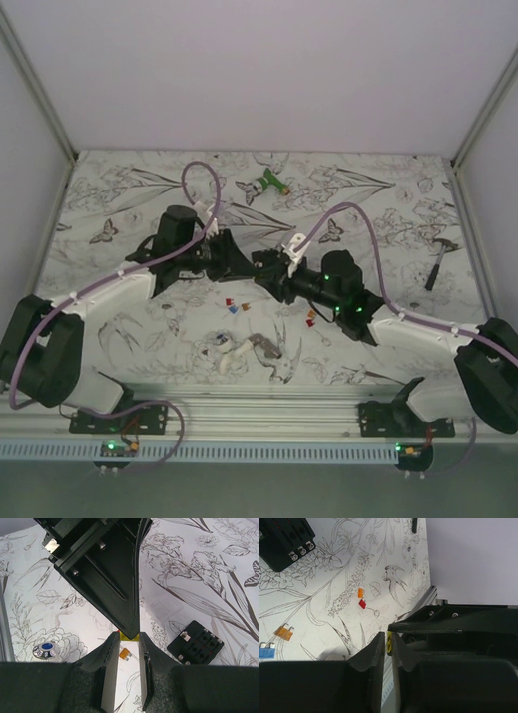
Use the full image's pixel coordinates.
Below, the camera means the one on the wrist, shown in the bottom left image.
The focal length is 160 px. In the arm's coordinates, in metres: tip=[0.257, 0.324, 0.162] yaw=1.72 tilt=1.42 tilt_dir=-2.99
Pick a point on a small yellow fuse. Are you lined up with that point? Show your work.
Small yellow fuse: at (135, 638)
Spot straight below the gripper: (124, 635)
Offset right in the image: about 0.010 m
Offset up in the image: about -0.002 m
Image right, in the arm's axes = (cos(yaw), sin(yaw)) = (cos(1.72), sin(1.72)) = (-0.149, 0.989)
Image up, in the arm's axes = (-sin(yaw), cos(yaw)) = (-0.989, -0.149)
Move = offset right * image right + offset up * image up = 0.010 * (-0.149, 0.989) + (-0.002) * (-0.989, -0.149) = (0.000, 0.010) m
New position = tip + move = (0.257, 0.324) + (0.000, 0.010) = (0.257, 0.334) m
Distance to move = sqrt(0.000^2 + 0.010^2) = 0.010 m
Lined up (within 0.02 m)? 0.010 < 0.02, so yes
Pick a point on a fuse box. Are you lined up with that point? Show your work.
Fuse box: at (195, 641)
Spot straight below the gripper: (124, 635)
Offset right in the image: about 0.116 m
Offset up in the image: about 0.045 m, ignoring height (the point only appears below the landing spot because of the viewpoint)
Image right, in the arm's axes = (cos(yaw), sin(yaw)) = (cos(1.72), sin(1.72)) = (-0.149, 0.989)
Image up, in the arm's axes = (-sin(yaw), cos(yaw)) = (-0.989, -0.149)
Move = offset right * image right + offset up * image up = 0.116 * (-0.149, 0.989) + 0.045 * (-0.989, -0.149) = (-0.062, 0.108) m
New position = tip + move = (0.257, 0.324) + (-0.062, 0.108) = (0.195, 0.432) m
Distance to move = sqrt((-0.062)^2 + 0.108^2) = 0.125 m
Lined up (within 0.02 m)? 0.125 >= 0.02, so no
